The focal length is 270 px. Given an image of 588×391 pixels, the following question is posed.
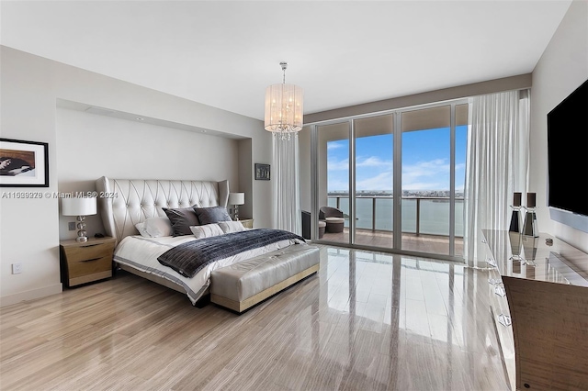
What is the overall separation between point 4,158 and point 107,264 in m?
1.54

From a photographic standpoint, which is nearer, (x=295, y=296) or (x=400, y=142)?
(x=295, y=296)

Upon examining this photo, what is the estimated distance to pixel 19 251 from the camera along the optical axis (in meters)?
2.77

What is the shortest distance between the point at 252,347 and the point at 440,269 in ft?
9.82

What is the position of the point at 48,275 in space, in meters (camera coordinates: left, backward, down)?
(2.74, -2.96, 0.90)

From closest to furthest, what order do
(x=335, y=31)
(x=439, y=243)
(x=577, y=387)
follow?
(x=577, y=387), (x=335, y=31), (x=439, y=243)

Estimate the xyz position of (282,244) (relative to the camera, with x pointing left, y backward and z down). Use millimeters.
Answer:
(159, -3664, 679)

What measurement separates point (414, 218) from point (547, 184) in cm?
223

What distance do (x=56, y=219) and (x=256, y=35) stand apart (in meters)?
3.01

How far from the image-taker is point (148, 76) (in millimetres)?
3375

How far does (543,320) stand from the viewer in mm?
1358

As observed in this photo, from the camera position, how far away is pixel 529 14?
2.21 meters

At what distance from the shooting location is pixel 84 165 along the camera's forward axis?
3531 millimetres

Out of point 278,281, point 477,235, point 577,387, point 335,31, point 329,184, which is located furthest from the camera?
point 329,184

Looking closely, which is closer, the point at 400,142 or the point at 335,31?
the point at 335,31

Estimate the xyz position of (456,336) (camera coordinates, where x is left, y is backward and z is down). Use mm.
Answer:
(-1293, -2115, 1124)

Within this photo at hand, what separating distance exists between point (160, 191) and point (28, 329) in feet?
7.45

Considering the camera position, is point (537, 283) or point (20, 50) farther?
point (20, 50)

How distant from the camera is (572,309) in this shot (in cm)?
130

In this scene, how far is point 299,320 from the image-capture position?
240 centimetres

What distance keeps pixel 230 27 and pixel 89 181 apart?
2832 millimetres

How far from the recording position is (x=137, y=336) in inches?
85.1

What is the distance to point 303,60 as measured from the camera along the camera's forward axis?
2.95 meters
